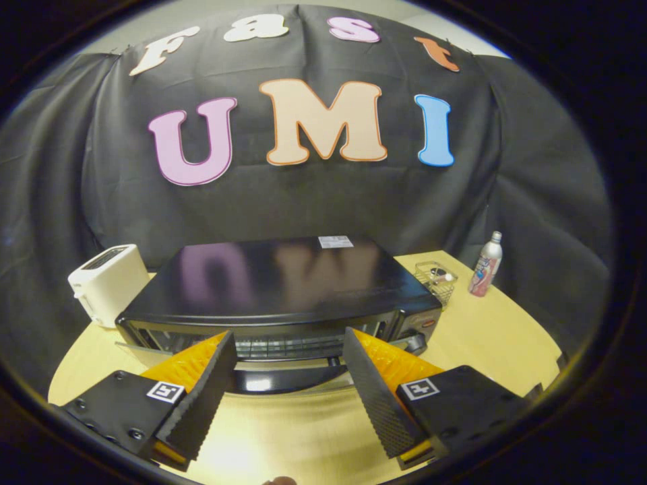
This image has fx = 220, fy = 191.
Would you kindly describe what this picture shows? A wide-angle view past two gripper fingers shows a black oven-like appliance on a light wooden table, with a white toaster, a small wire basket and a bottle nearby, and colourful letters on a black curtain behind.
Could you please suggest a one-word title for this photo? Robotics
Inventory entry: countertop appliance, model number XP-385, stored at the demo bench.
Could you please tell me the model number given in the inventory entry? XP-385
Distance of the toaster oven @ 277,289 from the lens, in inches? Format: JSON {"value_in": 8}
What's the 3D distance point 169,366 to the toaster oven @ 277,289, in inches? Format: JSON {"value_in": 6}
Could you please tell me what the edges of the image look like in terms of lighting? Dark, with black corners
